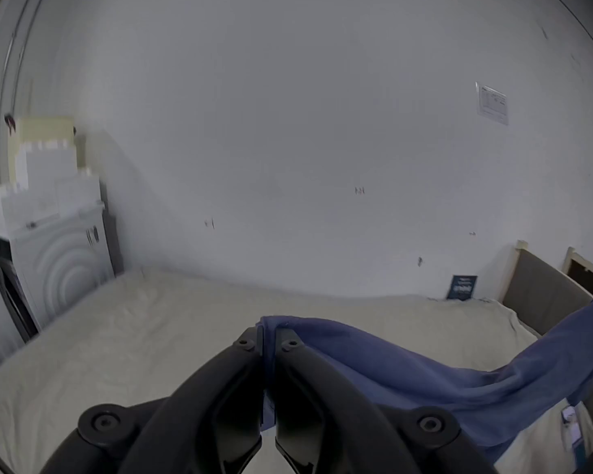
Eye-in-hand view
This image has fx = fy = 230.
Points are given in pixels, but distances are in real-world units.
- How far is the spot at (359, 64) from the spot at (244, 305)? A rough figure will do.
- 107 centimetres
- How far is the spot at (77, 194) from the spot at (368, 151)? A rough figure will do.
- 134 centimetres
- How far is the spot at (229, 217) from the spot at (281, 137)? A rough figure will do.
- 41 centimetres
